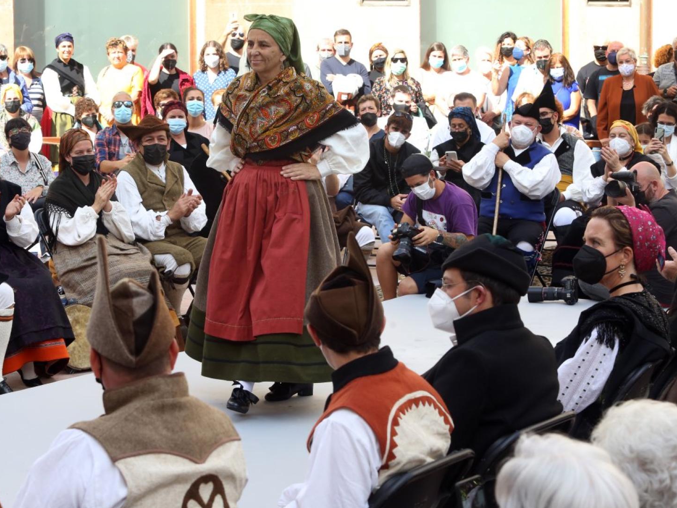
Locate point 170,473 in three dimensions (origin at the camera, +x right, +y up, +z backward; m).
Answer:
(-0.34, -0.44, -2.33)

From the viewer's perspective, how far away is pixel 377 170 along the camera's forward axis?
9.11 m

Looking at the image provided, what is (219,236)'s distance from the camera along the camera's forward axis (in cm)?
482

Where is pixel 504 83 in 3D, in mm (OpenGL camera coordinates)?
(1882, 1938, -13351)

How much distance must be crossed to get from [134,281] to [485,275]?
1.12 meters

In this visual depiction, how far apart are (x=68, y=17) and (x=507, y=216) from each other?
9.17 meters

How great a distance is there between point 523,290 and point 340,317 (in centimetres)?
73

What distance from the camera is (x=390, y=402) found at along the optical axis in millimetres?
2685

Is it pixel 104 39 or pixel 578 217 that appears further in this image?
pixel 104 39

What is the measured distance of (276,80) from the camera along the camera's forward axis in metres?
4.73

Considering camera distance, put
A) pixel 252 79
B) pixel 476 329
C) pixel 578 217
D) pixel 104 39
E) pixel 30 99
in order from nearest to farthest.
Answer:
pixel 476 329 → pixel 252 79 → pixel 578 217 → pixel 30 99 → pixel 104 39

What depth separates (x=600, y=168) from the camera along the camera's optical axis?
318 inches

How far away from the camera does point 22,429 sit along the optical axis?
478 cm

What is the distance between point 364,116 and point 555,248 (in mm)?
2915

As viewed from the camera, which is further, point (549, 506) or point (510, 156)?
point (510, 156)

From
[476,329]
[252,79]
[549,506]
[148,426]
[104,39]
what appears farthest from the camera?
[104,39]

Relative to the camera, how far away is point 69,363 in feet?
21.3

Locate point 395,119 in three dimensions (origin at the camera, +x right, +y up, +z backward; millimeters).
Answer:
(441, 1047, -9130)

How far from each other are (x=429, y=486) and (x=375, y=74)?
1040 centimetres

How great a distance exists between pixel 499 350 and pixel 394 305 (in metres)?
4.12

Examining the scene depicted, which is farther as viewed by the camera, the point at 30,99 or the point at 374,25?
the point at 374,25

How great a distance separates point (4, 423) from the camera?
16.0 ft

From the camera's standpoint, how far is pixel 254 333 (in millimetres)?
4622
